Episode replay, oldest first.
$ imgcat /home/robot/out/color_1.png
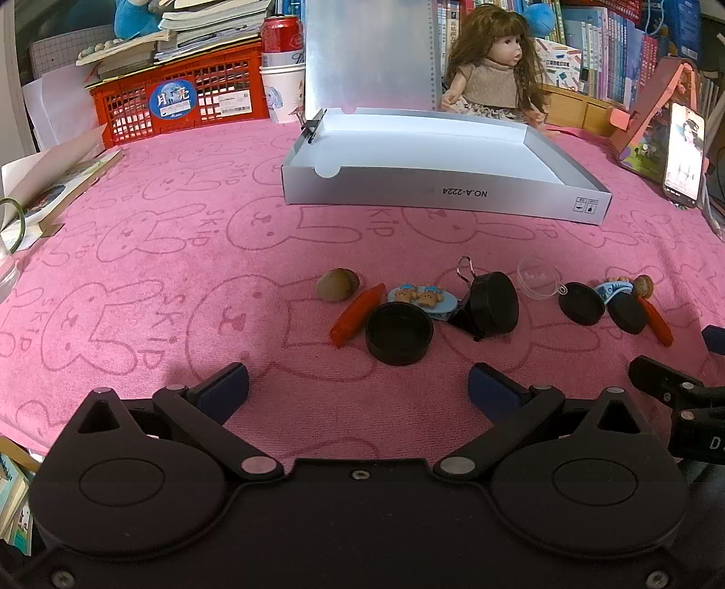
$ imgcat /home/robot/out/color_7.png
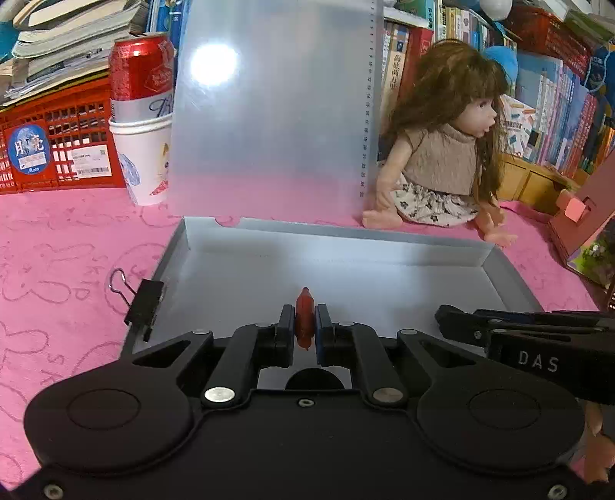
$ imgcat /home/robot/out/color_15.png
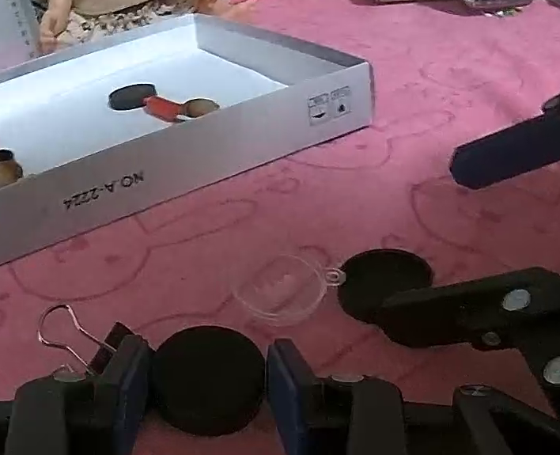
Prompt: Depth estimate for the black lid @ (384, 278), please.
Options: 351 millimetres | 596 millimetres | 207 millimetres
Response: 207 millimetres

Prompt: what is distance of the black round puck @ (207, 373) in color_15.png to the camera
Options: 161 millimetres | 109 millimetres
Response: 161 millimetres

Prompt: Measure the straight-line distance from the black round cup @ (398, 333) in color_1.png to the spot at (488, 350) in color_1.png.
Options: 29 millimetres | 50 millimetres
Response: 50 millimetres

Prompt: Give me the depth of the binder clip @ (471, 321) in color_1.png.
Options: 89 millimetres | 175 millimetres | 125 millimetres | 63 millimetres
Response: 175 millimetres

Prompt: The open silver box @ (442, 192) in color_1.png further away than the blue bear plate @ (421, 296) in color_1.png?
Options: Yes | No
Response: Yes

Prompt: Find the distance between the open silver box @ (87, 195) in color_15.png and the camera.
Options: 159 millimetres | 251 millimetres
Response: 251 millimetres

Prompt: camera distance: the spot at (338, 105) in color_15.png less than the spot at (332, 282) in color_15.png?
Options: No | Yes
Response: No

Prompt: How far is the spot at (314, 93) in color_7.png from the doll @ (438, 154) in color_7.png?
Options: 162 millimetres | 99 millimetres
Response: 162 millimetres

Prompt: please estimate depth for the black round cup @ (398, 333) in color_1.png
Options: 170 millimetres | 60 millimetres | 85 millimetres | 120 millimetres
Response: 170 millimetres

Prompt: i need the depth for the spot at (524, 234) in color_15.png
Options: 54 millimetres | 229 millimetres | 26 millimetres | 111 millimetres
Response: 229 millimetres

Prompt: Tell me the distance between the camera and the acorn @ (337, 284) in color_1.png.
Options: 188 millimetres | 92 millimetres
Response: 188 millimetres

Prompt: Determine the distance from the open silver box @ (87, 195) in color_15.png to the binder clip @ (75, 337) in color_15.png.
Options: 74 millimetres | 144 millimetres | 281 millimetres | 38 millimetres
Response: 74 millimetres

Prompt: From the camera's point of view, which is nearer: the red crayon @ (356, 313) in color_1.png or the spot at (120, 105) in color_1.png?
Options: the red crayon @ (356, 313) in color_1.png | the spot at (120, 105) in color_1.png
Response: the red crayon @ (356, 313) in color_1.png

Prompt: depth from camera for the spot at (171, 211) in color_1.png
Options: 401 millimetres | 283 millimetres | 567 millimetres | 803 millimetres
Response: 283 millimetres

